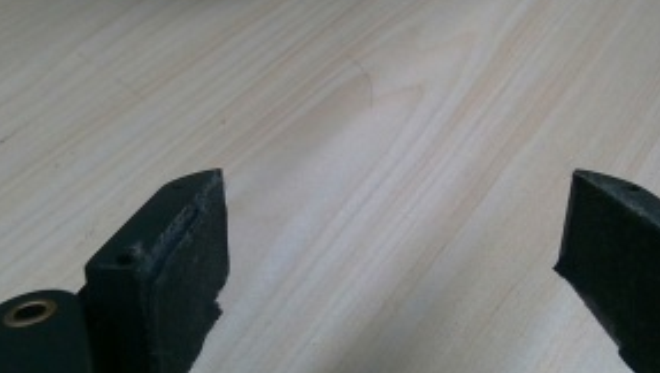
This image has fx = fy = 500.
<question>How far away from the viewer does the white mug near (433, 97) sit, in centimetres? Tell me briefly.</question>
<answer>I can't spot any white mug.</answer>
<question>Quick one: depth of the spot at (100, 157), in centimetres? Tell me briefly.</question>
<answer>About 19.6 cm from the camera.</answer>
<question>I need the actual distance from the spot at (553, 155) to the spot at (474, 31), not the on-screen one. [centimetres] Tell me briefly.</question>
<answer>It's about 7.3 cm.</answer>
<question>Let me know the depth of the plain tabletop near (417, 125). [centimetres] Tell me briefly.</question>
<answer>It's 20.0 cm away.</answer>
